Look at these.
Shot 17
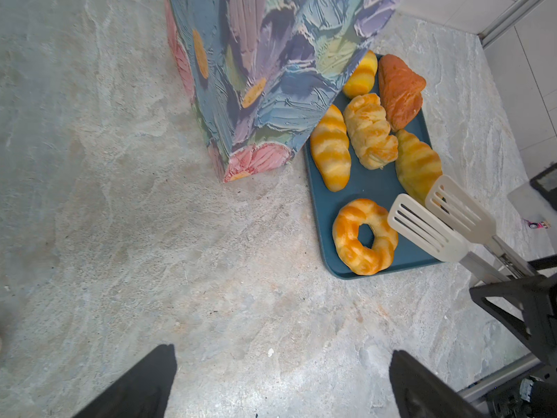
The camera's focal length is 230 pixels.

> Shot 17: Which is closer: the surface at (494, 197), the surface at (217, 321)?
surface at (217, 321)
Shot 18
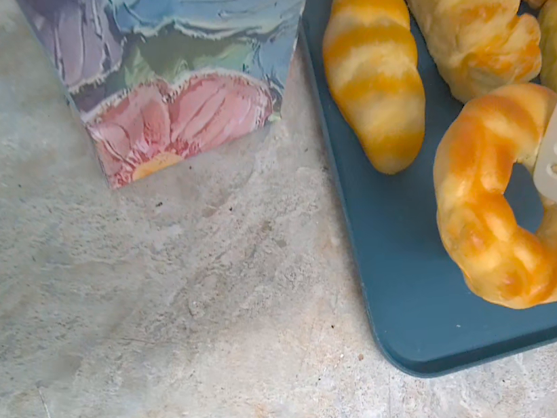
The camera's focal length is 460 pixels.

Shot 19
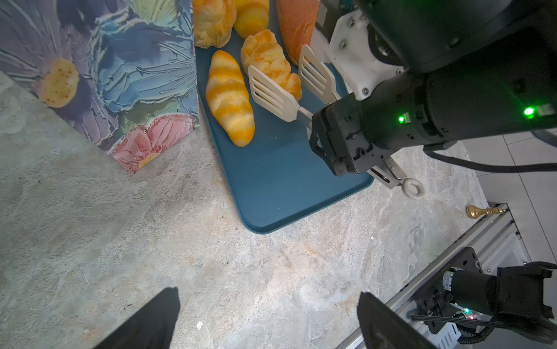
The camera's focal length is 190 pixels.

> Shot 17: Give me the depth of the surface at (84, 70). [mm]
301
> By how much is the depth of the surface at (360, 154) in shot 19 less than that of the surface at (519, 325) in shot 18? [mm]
107
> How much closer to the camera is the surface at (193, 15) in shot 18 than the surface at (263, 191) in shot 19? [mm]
95
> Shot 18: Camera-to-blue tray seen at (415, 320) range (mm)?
277
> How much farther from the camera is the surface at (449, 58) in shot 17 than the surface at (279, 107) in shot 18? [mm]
282
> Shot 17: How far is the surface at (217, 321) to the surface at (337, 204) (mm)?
227
